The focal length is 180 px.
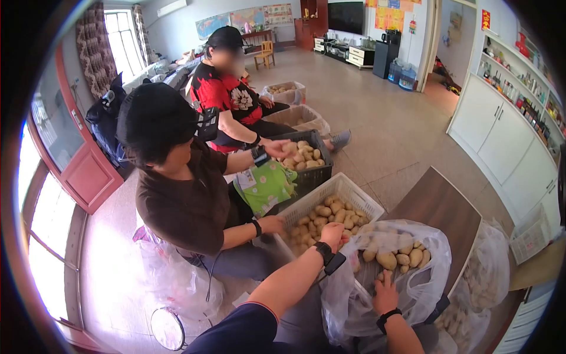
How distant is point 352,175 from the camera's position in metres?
1.298

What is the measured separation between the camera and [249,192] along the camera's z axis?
2.588ft

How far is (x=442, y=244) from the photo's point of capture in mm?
520

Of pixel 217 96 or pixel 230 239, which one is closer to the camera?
pixel 230 239

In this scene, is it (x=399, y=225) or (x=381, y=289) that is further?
(x=399, y=225)

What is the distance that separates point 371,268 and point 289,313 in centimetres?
39.8

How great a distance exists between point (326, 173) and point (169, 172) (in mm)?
803

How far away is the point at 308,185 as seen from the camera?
1020mm

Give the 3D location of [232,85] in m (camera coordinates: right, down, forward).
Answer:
(-0.361, -0.566, 0.874)

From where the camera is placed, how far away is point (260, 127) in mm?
1203

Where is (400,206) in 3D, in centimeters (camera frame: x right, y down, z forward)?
(59.1, 12.0, 90.1)

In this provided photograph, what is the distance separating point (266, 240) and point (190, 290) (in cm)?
53.4

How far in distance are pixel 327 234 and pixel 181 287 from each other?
0.782 metres

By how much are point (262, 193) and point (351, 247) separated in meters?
0.440

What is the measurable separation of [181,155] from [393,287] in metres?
0.817

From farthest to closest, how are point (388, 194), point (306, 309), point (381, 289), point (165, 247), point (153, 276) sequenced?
point (388, 194) → point (165, 247) → point (153, 276) → point (381, 289) → point (306, 309)

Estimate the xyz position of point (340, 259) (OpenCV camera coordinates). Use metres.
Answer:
(0.126, 0.213, 0.479)

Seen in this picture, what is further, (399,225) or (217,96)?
(217,96)

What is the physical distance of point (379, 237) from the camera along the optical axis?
0.681 m

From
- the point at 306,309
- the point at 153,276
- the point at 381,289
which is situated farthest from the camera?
the point at 153,276

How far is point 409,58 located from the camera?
6.998 feet

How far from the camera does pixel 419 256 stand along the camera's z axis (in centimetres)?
59.9

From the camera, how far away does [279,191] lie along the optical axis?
0.811m
